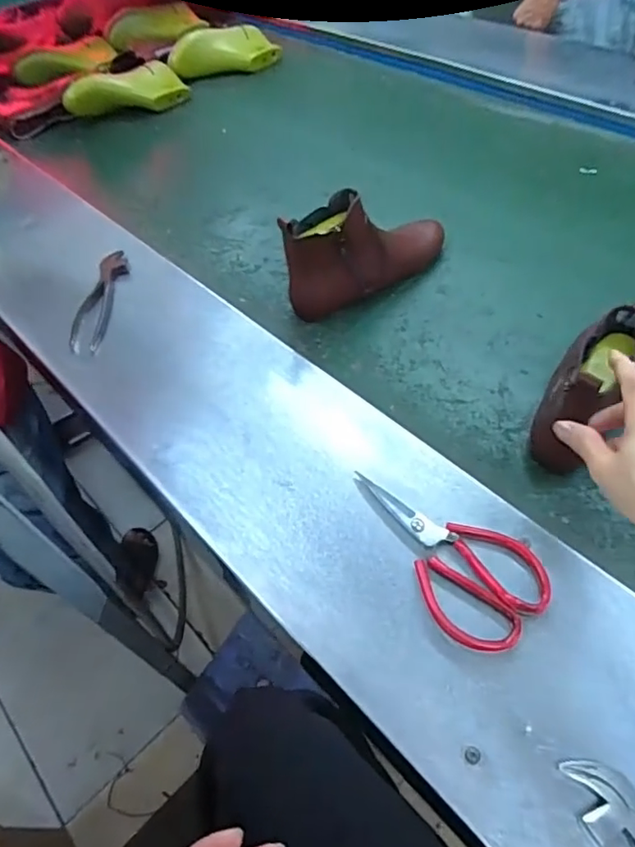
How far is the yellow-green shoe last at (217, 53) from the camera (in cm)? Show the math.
Edge pixels: (167, 60), (280, 47)
True size ≈ 25.8 cm
Size in the image = sqrt((280 - 167)^2 + (60 - 47)^2) = 114 px
Focal length ≈ 550 px
Depth = focal length * true size / size in the image = 550 * 25.8 / 114 = 124.5 cm
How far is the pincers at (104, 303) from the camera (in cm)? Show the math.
Edge pixels: (118, 250), (78, 353)
True size ≈ 15.4 cm
Size in the image = sqrt((118 - 78)^2 + (353 - 250)^2) = 110 px
Depth = focal length * true size / size in the image = 550 * 15.4 / 110 = 77.0 cm
